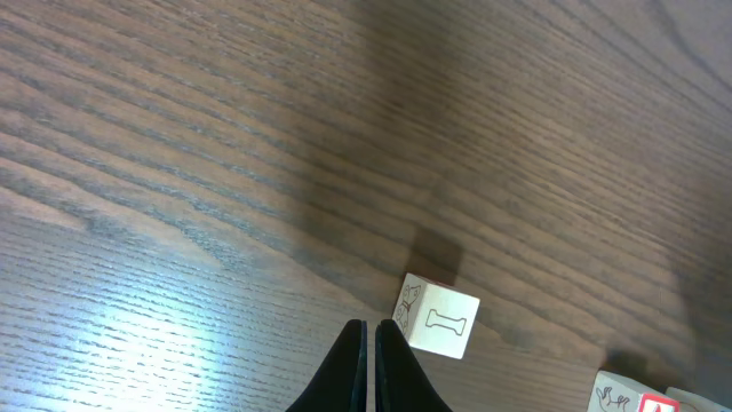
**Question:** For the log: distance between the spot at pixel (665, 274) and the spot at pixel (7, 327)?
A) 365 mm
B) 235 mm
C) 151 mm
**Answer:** A) 365 mm

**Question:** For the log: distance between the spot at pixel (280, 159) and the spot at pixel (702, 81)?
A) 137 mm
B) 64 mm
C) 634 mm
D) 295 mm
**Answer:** D) 295 mm

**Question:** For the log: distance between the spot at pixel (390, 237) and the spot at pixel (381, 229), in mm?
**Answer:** 7 mm

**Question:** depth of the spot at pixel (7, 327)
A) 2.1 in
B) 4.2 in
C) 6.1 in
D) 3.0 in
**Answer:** C) 6.1 in

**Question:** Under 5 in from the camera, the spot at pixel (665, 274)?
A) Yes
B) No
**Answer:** B) No

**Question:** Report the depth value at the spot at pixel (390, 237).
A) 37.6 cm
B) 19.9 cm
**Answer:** B) 19.9 cm

